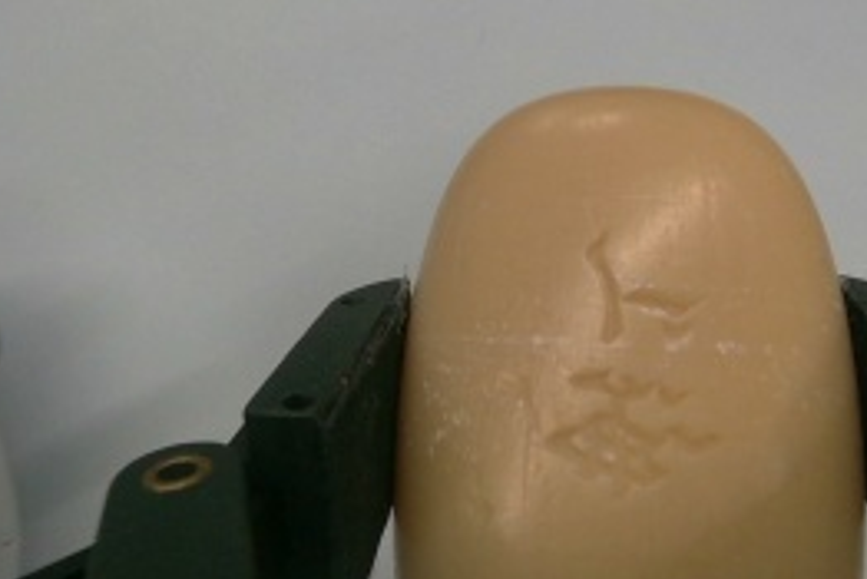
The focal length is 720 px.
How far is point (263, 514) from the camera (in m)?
0.068
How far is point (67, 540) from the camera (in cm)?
16.8
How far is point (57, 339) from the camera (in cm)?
19.6
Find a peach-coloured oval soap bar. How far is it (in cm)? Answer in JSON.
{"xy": [633, 488], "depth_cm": 7.4}
